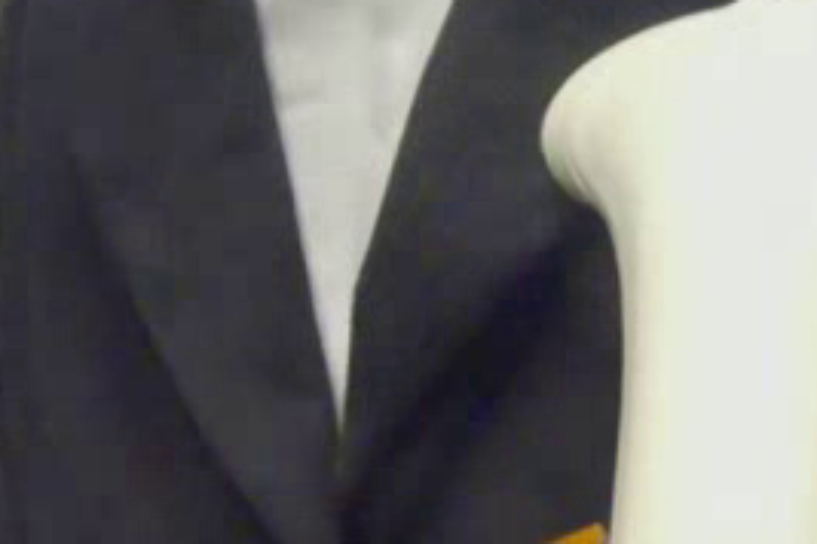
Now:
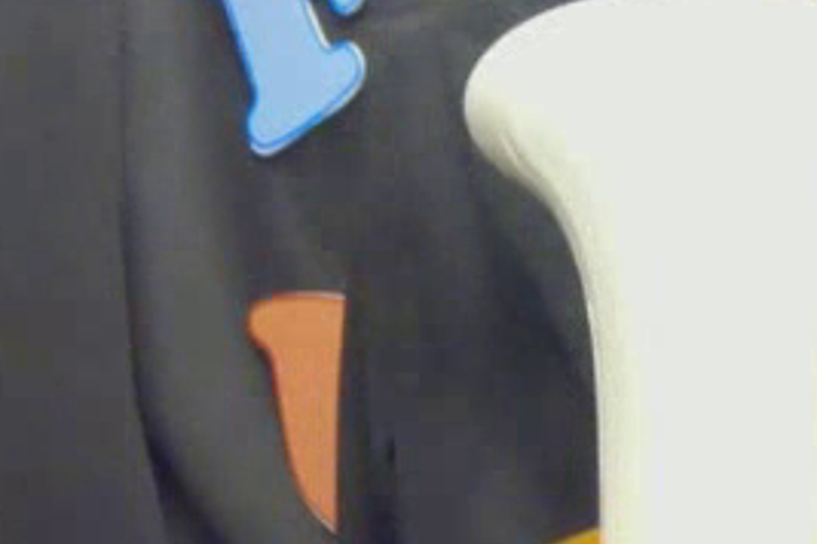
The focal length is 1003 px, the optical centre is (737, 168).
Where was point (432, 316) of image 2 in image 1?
[19, 173]
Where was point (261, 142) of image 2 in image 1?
hidden
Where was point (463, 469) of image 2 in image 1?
[36, 326]
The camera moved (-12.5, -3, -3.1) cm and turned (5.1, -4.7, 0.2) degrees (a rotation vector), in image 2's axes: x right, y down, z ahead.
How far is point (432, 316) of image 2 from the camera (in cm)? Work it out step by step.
Match in image 1: (19, 173)
Lens distortion: too large to triangulate
Depth by eye ≈ 34.5 cm
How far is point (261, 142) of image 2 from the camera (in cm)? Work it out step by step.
Match in image 1: hidden, so can't triangulate
Depth by eye ≈ 92.4 cm
